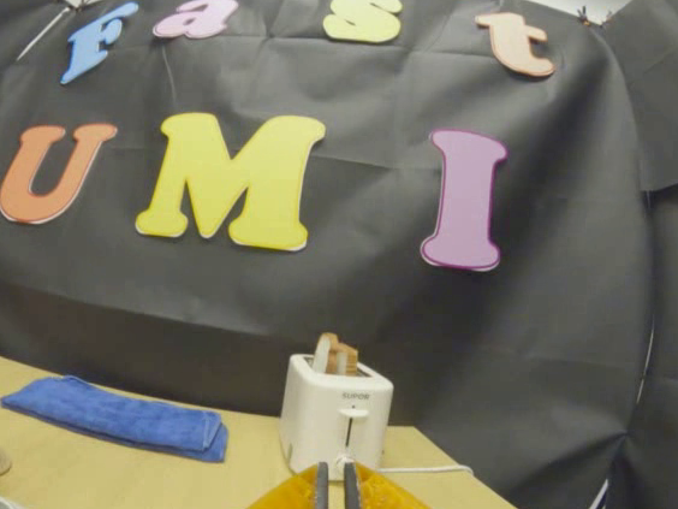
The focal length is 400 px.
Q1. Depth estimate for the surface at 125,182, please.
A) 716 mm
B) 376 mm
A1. A

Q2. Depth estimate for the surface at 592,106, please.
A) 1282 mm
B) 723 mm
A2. B

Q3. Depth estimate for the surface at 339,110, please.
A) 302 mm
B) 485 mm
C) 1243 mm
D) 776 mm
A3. D

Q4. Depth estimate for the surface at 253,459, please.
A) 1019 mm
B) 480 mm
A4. B

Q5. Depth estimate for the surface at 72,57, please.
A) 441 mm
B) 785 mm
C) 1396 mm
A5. B

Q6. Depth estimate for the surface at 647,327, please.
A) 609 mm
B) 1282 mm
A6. A

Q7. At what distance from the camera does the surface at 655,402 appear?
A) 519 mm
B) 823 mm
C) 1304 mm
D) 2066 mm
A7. A

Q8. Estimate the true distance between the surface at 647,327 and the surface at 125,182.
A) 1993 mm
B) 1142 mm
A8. B

